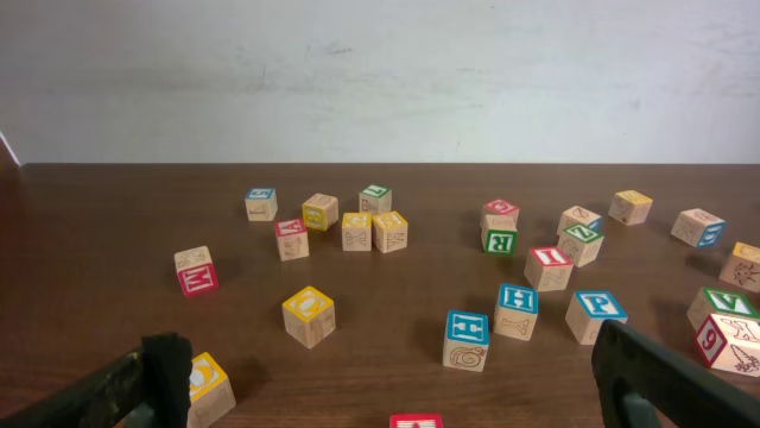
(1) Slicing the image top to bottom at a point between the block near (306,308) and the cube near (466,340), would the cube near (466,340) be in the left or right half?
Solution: right
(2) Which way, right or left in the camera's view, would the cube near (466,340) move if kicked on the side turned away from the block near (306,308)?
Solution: left
